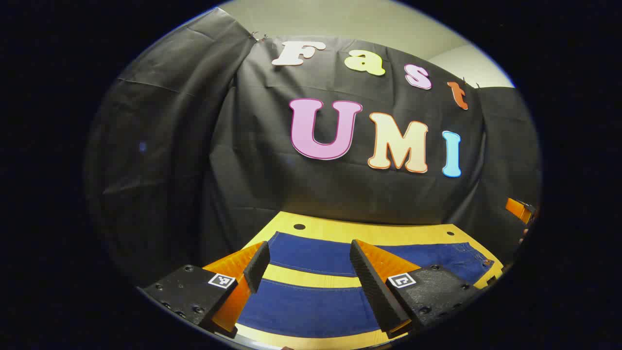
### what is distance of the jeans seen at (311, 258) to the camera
about 0.350 m

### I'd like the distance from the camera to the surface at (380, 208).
about 0.632 m

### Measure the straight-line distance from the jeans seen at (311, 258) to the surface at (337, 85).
about 0.729 m

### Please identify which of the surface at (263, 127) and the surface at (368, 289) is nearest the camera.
the surface at (368, 289)

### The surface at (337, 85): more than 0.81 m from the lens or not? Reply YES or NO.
NO

